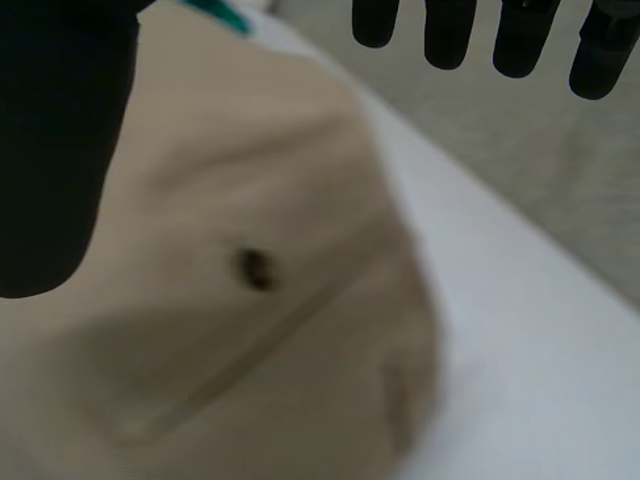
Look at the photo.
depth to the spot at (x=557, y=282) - 22.5 inches.
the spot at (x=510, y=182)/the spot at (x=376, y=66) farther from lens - The spot at (x=376, y=66).
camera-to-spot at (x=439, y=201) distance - 24.4 inches.
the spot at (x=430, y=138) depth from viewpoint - 30.1 inches.
